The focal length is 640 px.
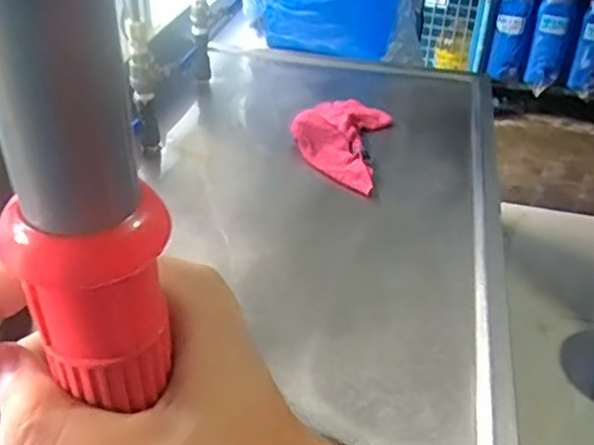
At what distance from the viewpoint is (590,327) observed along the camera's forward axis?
1.875m

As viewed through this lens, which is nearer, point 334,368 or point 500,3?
point 334,368

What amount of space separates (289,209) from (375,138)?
0.755ft

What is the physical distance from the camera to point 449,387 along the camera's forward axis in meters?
0.657

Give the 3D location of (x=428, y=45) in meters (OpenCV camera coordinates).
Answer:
(0.584, -0.787, 2.816)

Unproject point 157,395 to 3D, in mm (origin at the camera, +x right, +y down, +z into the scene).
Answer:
(-37, 46, 173)

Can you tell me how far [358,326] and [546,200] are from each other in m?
1.903

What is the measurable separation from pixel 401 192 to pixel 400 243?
104 mm

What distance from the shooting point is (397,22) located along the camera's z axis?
4.412ft

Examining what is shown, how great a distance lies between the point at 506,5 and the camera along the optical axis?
2.658 meters

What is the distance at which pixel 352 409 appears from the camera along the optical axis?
0.625 meters

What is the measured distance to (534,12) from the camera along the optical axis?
2.661 m

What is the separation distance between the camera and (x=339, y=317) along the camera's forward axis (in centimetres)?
72.7

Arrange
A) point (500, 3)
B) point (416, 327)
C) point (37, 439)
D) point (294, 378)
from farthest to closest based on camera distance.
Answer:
1. point (500, 3)
2. point (416, 327)
3. point (294, 378)
4. point (37, 439)

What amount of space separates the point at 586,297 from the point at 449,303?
1.551 meters

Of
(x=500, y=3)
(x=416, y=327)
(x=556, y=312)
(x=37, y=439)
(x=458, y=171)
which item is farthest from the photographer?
(x=500, y=3)

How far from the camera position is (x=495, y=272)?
2.603 ft

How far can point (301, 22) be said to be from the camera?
131.3cm

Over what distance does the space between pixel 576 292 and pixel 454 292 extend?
5.043 feet

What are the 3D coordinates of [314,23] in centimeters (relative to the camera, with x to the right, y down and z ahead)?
(3.7, -40.6, 130.5)

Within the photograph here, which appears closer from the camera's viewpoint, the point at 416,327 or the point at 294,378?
the point at 294,378

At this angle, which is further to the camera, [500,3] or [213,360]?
[500,3]

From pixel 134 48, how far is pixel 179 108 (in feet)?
0.977
